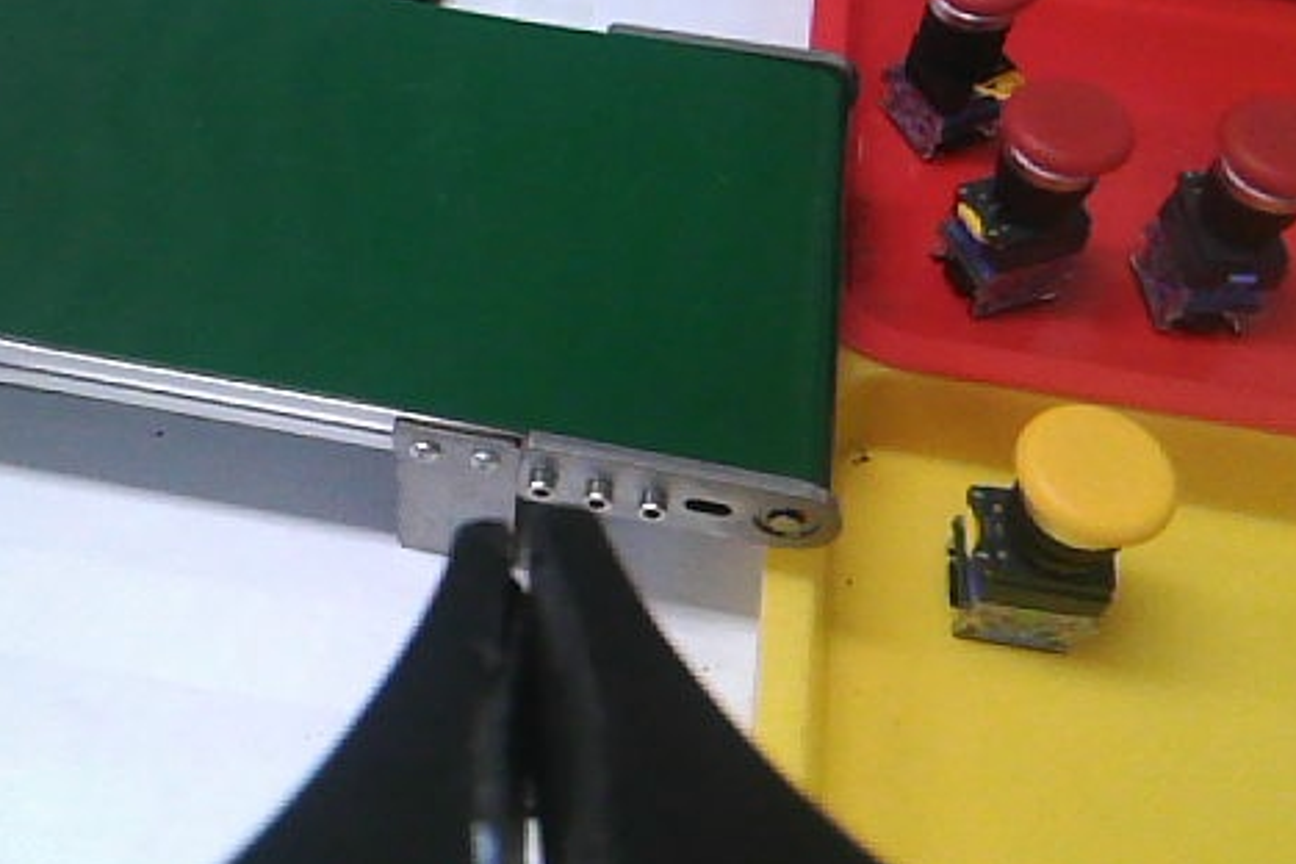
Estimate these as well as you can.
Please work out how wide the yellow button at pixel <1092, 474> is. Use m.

0.04

